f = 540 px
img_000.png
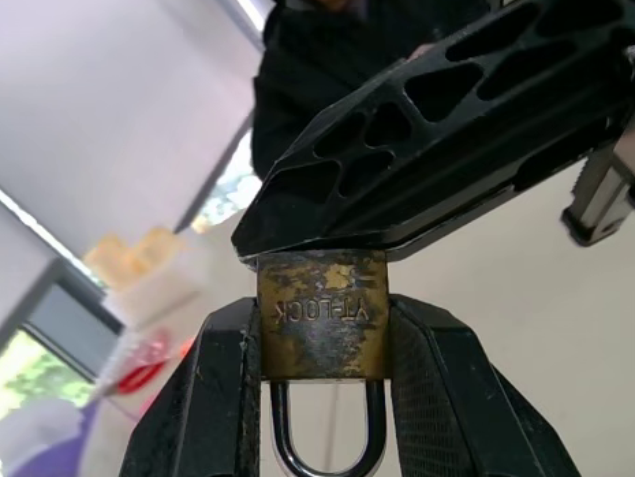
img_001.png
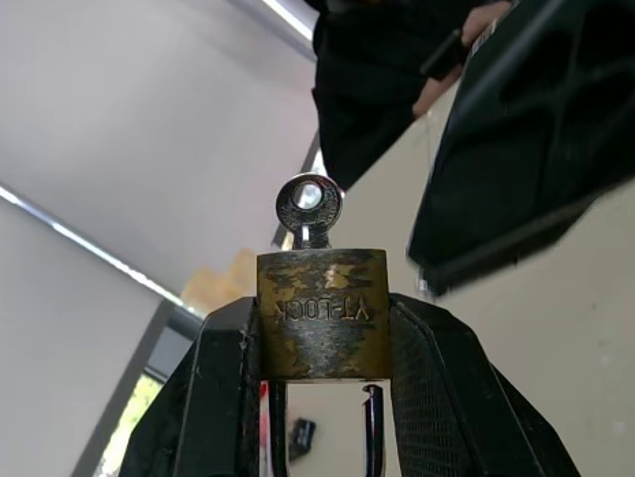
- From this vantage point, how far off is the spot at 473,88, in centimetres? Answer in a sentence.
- Looking through the camera, the spot at 473,88 is about 7.6 centimetres away.
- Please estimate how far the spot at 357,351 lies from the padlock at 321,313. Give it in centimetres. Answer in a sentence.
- Measured in 3D, the distance from the spot at 357,351 to the padlock at 321,313 is 0.9 centimetres.
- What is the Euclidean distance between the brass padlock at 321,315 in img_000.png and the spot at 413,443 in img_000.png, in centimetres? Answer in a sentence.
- From the brass padlock at 321,315 in img_000.png to the spot at 413,443 in img_000.png it is 2.5 centimetres.
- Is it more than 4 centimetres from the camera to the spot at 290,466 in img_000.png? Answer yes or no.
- Yes.
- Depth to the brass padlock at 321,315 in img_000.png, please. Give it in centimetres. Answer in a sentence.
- The distance between the lens and the brass padlock at 321,315 in img_000.png is 9.0 centimetres.
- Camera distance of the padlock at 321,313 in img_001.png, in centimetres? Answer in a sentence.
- Relative to the camera, the padlock at 321,313 in img_001.png sits at a depth of 9.3 centimetres.
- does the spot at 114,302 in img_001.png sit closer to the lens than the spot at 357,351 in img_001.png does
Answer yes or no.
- No.
